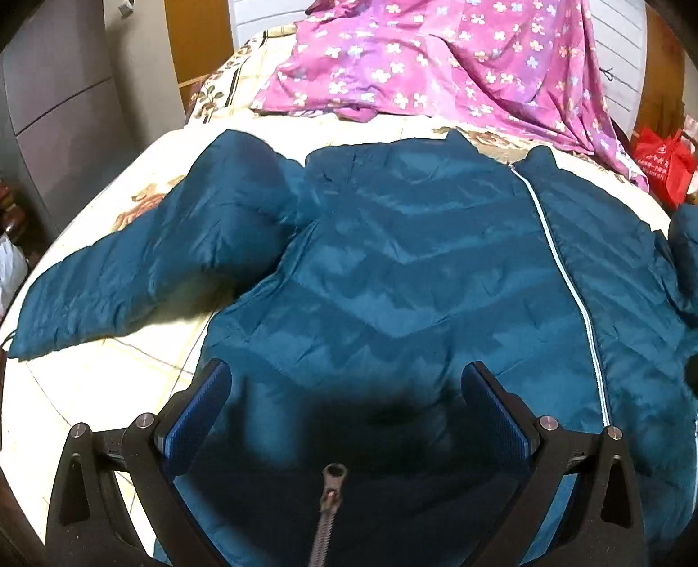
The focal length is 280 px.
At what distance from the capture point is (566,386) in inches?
4.85

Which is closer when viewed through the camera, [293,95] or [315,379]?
[315,379]

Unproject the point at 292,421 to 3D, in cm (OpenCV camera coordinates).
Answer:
(-2.9, 7.0, 12.8)

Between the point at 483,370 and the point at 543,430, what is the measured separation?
0.040 metres

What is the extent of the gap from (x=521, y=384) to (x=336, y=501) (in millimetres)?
119

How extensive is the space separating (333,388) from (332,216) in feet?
0.451

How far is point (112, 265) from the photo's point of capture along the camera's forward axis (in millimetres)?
201

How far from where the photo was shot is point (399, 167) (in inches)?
11.17

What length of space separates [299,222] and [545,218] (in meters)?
0.256

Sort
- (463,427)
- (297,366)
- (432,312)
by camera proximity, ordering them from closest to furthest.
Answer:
1. (463,427)
2. (297,366)
3. (432,312)

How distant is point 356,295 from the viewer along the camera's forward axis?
0.178 m

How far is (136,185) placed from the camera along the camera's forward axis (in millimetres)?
377

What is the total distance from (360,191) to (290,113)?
45.5 cm

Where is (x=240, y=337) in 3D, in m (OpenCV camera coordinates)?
(-0.065, 0.032, 0.155)

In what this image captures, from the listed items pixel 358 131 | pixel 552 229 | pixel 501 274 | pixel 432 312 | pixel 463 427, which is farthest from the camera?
pixel 358 131

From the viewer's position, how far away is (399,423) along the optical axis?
129 millimetres

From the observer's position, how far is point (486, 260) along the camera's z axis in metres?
0.201

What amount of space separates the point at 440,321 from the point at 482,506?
114mm

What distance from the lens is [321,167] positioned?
0.927 feet

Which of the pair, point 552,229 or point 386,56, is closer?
point 552,229

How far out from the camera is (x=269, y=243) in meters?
0.179

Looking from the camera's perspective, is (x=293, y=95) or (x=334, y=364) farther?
(x=293, y=95)

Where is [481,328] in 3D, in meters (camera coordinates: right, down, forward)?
(0.084, 0.028, 0.160)
